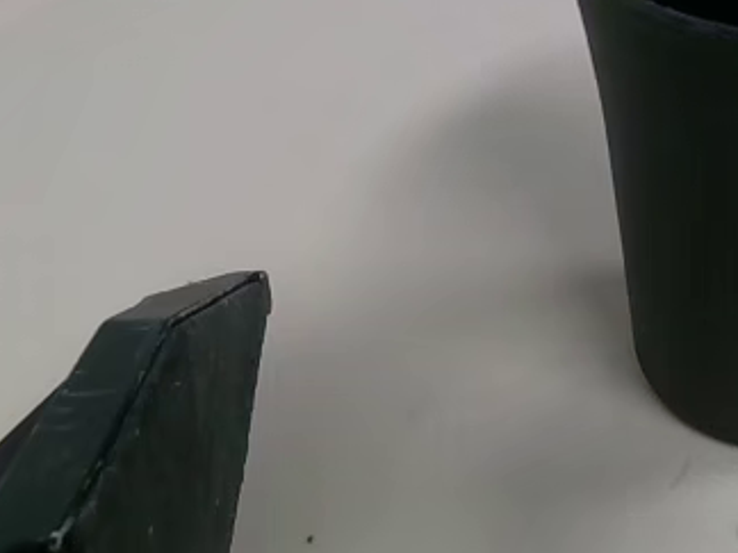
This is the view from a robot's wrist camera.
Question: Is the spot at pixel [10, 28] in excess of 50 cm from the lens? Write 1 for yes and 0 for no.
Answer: 0

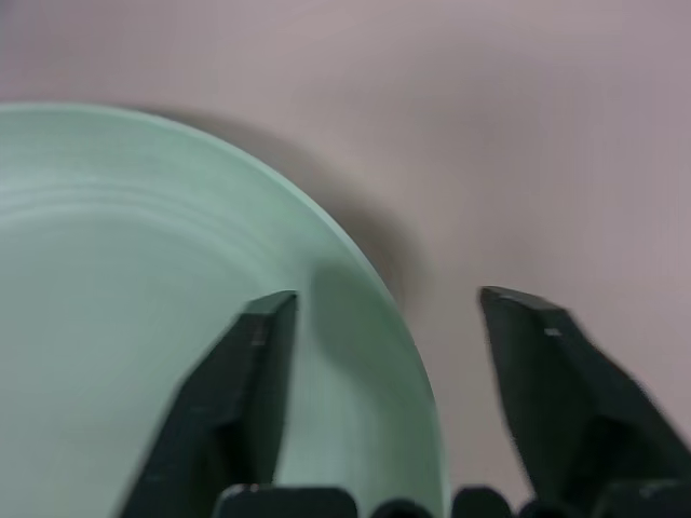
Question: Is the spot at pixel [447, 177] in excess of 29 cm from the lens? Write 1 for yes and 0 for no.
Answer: 0

